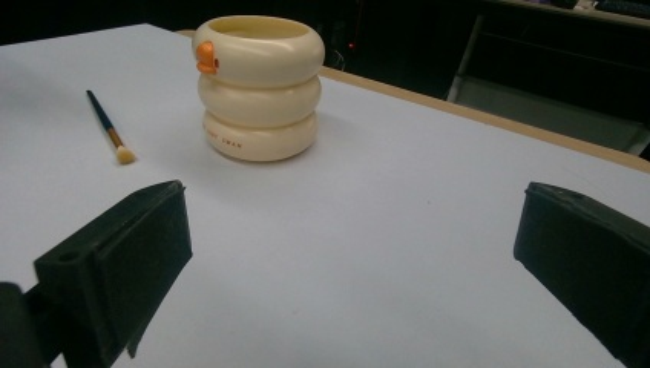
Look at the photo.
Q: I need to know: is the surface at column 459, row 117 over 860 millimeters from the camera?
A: no
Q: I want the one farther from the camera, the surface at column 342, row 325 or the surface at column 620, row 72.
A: the surface at column 620, row 72
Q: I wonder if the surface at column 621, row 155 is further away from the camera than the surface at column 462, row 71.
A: no
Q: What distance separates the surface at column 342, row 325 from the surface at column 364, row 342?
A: approx. 13 millimeters
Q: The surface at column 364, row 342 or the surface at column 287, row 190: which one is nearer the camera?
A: the surface at column 364, row 342
